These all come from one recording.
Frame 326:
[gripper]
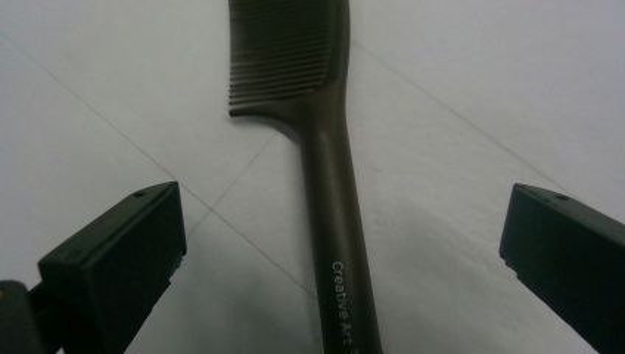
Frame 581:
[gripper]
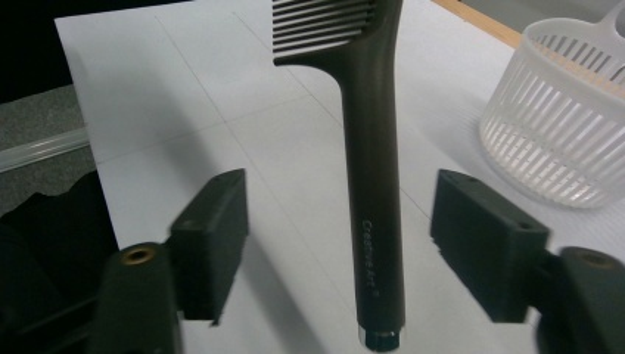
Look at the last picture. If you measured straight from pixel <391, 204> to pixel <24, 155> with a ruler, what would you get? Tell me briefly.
The distance is about 140.6 centimetres.
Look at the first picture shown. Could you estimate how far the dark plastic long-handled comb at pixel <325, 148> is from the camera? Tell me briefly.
Estimated at 12.5 centimetres.
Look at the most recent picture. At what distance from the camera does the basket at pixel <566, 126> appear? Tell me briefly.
21.9 centimetres from the camera.
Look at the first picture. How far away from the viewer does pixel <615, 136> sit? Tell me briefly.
Maybe 13.2 centimetres.
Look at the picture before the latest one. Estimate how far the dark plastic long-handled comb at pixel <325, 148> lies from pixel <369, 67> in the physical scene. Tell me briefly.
~4.3 centimetres
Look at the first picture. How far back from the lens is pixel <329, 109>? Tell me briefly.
About 12.9 centimetres from the camera.
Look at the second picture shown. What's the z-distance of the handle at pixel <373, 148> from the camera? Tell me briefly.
I'd estimate 10.0 centimetres.
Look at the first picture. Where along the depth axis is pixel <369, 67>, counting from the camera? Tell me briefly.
Somewhere near 13.8 centimetres.
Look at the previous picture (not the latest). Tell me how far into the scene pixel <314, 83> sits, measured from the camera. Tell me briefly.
That's 13.2 centimetres.
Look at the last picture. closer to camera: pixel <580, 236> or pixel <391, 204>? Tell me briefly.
pixel <391, 204>
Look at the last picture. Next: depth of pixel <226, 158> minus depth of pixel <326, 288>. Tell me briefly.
Pixel <226, 158> is farther by 6.2 centimetres.
